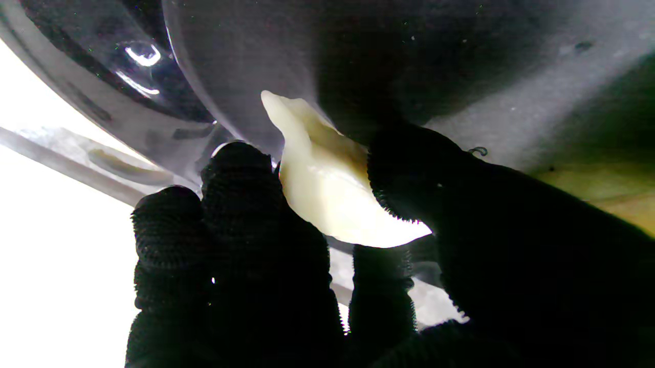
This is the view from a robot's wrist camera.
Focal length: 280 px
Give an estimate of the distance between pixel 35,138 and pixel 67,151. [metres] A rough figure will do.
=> About 0.05 m apart.
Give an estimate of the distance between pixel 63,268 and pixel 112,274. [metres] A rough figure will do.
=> About 0.06 m apart.
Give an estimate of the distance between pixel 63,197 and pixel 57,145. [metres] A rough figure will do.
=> About 0.08 m apart.
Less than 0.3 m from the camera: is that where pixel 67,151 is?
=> no
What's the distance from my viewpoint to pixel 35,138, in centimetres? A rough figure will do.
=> Close to 38 cm.
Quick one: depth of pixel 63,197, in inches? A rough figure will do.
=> 15 in.
